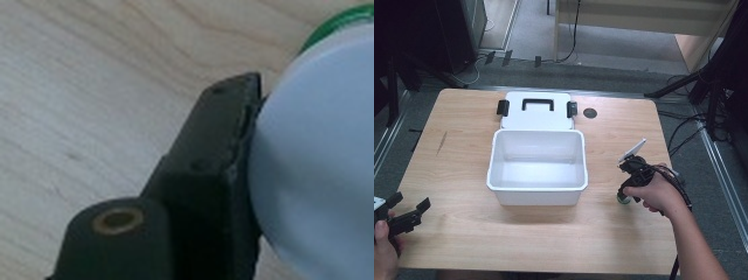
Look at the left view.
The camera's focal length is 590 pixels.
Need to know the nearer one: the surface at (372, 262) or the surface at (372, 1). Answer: The surface at (372, 262)
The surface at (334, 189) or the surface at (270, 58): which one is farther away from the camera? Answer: The surface at (270, 58)
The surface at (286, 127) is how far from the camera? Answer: 8.2 cm
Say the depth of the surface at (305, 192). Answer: 8.3 cm
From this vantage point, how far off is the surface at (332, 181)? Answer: 8.2 cm
